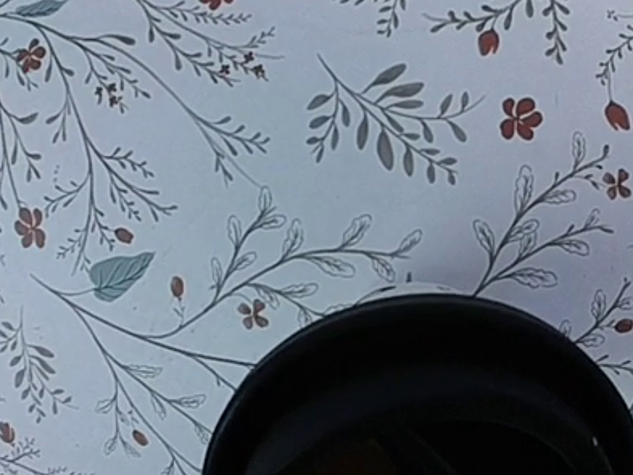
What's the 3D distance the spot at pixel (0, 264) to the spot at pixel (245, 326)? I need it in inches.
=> 5 inches
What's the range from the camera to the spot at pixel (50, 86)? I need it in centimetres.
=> 22 centimetres
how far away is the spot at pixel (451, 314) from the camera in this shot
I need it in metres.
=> 0.09 metres
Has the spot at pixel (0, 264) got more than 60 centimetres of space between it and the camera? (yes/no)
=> no
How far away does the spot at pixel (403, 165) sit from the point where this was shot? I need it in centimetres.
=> 20 centimetres
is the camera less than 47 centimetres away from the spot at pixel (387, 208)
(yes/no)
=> yes
